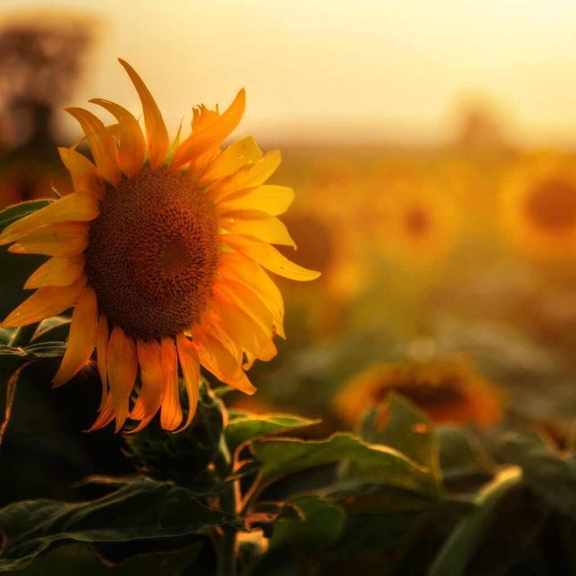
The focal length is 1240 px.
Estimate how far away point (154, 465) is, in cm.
84.7
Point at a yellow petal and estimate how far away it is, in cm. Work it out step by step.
Location: (150, 119)
Edge pixels: (120, 58), (162, 160)
Span in the image = √((162 − 120)² + (160 − 58)²) = 110 px
Real span ≈ 7.2 cm
Distance = focal length × real span / span in the image = 1240 × 7.2 / 110 = 81.2 cm
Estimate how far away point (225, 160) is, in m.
0.847
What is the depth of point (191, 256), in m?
0.856
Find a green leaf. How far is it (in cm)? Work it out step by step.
Location: (326, 453)
Edge pixels: (255, 455), (423, 469)
Span in the image = √((423 − 255)² + (469 − 455)²) = 169 px
Real span ≈ 12.1 cm
Distance = focal length × real span / span in the image = 1240 × 12.1 / 169 = 88.8 cm
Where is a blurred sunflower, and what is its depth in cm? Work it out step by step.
Location: (424, 391)
Edge pixels: (342, 387), (502, 396)
Span in the image = √((502 − 342)² + (396 − 387)²) = 160 px
Real span ≈ 22.5 cm
Distance = focal length × real span / span in the image = 1240 × 22.5 / 160 = 174.4 cm
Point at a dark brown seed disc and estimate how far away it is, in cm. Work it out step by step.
Location: (153, 254)
Edge pixels: (146, 338), (160, 170)
Span in the image = √((160 − 146)² + (338 − 170)²) = 169 px
Real span ≈ 11.3 cm
Distance = focal length × real span / span in the image = 1240 × 11.3 / 169 = 82.9 cm
